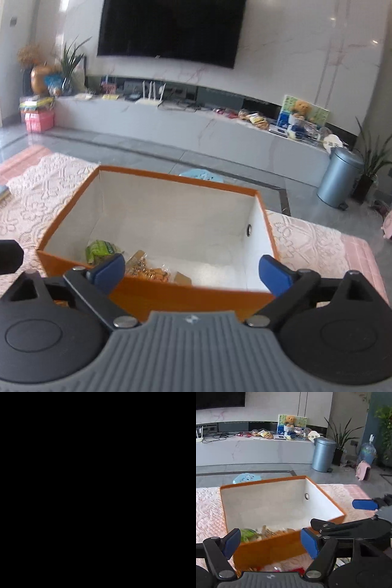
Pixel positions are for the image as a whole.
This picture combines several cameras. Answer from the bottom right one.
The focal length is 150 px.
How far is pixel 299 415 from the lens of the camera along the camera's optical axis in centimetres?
182.1

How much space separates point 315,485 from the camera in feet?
1.582

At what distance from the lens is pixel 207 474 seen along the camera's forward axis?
54.87 inches

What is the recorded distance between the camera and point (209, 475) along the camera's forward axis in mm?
1387

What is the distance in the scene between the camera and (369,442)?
2351 mm

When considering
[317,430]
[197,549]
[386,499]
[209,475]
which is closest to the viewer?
[197,549]

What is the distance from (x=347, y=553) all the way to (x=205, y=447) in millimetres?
1750

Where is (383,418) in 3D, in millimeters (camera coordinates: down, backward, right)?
(-1254, -2066, 1652)

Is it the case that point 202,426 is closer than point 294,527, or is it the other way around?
point 294,527

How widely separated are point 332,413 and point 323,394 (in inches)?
12.94

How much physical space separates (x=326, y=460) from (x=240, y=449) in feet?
3.373

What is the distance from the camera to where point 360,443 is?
2387 millimetres

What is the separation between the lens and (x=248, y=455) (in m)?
1.650

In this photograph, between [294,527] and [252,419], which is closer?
[294,527]

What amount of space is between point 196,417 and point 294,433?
4.096 feet

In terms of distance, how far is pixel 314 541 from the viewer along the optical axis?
0.112 m

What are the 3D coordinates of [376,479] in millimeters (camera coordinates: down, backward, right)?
(-163, -2021, 1275)
